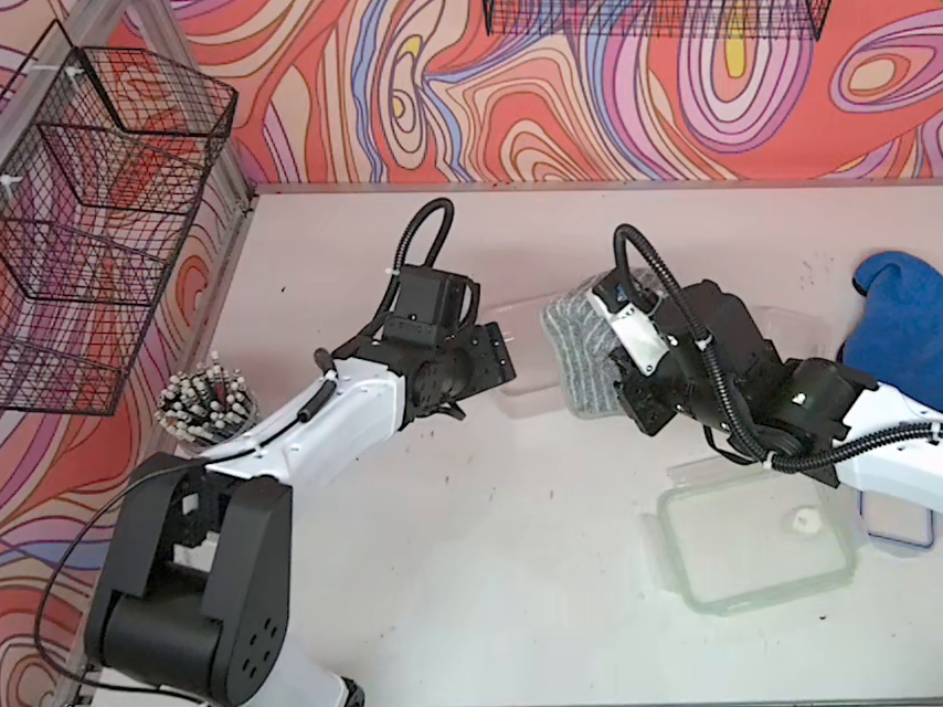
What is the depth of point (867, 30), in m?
1.06
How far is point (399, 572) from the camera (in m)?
0.87
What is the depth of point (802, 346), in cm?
103.9
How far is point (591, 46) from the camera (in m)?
1.09
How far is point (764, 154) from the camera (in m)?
1.22
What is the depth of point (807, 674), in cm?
80.0
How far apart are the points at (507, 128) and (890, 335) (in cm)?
60.0
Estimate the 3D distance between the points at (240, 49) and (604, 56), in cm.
48.2
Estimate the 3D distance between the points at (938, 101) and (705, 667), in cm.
81.5
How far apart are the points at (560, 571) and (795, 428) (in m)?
0.42
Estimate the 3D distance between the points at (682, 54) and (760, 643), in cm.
72.6
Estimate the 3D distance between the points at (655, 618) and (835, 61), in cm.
75.1
